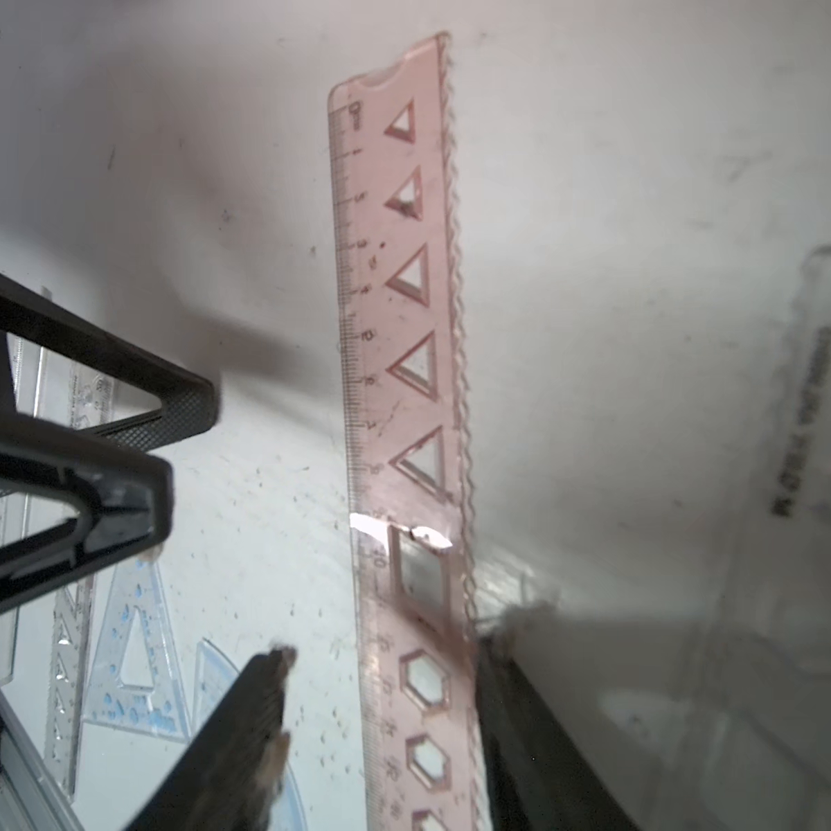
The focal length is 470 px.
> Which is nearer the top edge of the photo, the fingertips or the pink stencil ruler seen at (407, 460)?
the pink stencil ruler seen at (407, 460)
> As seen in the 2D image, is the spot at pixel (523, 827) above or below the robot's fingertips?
below
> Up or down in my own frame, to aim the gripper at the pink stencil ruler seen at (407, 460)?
up
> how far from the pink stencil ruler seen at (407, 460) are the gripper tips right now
4.3 cm
